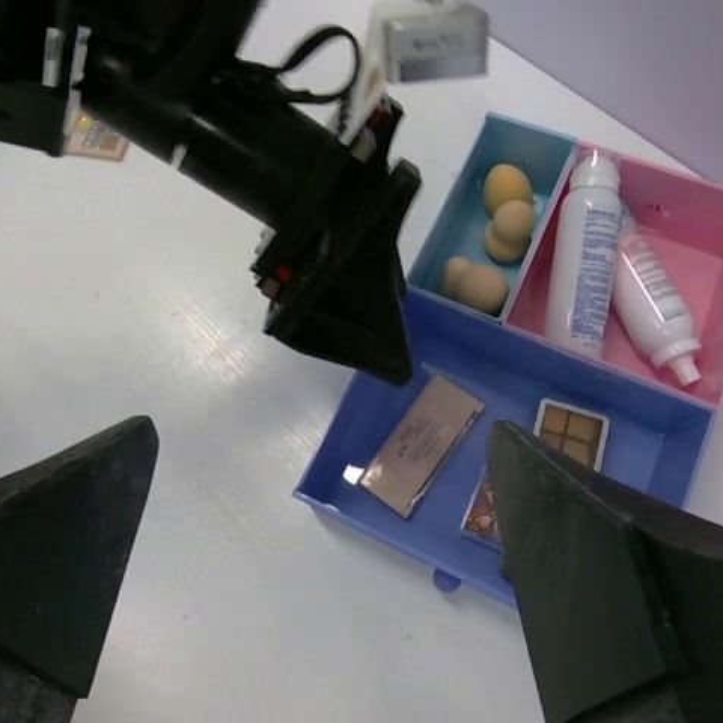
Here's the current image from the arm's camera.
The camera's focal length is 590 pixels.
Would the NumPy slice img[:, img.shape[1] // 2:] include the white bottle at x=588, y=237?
Yes.
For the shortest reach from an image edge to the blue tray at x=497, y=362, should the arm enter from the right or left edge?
Right.
